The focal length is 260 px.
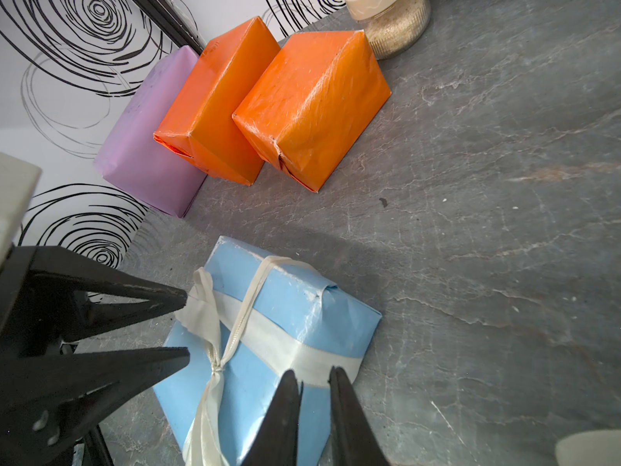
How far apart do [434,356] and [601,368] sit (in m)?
0.079

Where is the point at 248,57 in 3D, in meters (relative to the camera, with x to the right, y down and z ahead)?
(-0.080, -0.212, 0.338)

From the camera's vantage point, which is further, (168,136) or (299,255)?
(168,136)

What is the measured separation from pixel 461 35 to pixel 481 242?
219 millimetres

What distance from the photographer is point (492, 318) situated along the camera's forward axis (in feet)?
0.542

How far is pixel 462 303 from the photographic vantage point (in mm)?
178

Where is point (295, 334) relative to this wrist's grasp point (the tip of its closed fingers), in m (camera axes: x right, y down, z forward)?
(-0.010, 0.004, 0.055)

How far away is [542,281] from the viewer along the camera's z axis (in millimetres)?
158

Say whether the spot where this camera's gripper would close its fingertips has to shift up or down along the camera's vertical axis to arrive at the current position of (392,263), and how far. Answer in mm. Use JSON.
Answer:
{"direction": "up", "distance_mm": 26}

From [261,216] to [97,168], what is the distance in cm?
30.9

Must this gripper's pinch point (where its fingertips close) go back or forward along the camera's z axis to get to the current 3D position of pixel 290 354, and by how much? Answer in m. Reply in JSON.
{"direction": "forward", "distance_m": 0.052}

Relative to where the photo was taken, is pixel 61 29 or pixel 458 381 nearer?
pixel 458 381

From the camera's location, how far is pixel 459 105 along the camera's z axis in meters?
0.238

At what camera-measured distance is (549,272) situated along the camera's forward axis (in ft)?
0.518

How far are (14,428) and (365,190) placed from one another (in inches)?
10.34

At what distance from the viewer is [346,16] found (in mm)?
426

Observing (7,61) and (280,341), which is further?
(7,61)

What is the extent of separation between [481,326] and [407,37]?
0.294 meters

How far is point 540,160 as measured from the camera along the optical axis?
0.184 meters

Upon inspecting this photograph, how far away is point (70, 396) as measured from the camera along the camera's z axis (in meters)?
0.116

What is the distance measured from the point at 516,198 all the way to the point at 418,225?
68 millimetres

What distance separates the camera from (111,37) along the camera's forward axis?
1.918 feet

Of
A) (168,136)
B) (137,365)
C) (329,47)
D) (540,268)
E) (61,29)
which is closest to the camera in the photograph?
(137,365)

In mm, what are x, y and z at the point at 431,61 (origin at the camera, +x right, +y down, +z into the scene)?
(131, -173, 280)

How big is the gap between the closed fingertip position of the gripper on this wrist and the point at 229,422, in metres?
0.091

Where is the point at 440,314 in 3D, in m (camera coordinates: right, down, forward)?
(0.092, 0.053, 0.183)

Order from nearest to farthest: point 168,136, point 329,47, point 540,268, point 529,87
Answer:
point 540,268 → point 529,87 → point 329,47 → point 168,136
